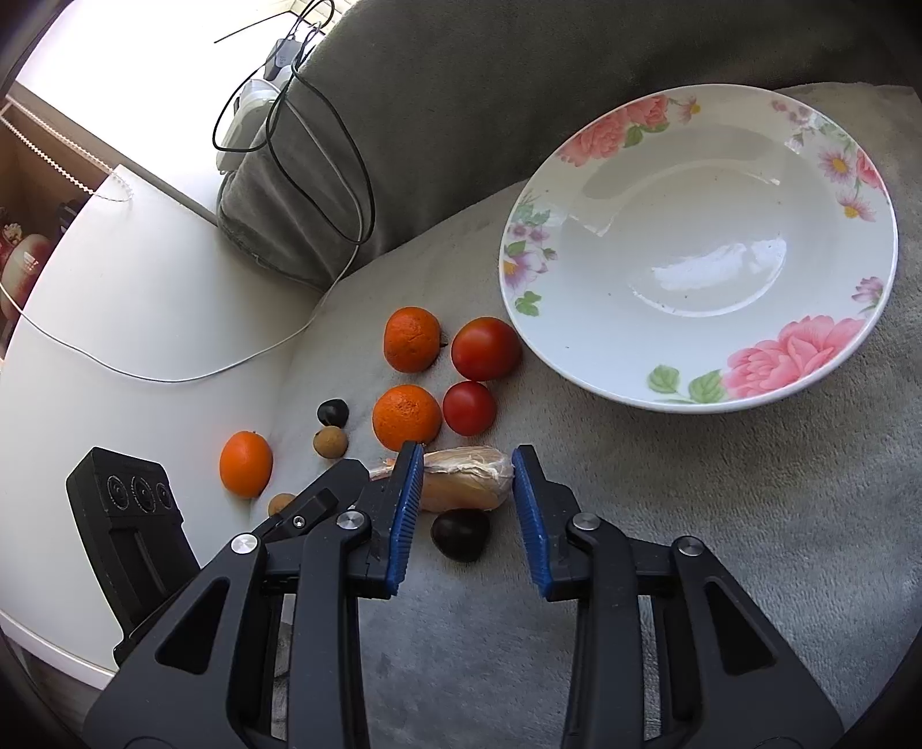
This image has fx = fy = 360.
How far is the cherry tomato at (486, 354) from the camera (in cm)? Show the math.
Physical span ≈ 2.9 cm
Edge pixels: (478, 318), (493, 379)
Span in the image = sqrt((493 - 478)^2 + (379 - 318)^2) = 63 px
Depth = focal length * physical span / span in the image = 360 * 2.9 / 63 = 16.6 cm
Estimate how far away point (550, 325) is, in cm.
13.1
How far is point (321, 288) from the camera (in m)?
0.46
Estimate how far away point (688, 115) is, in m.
0.12
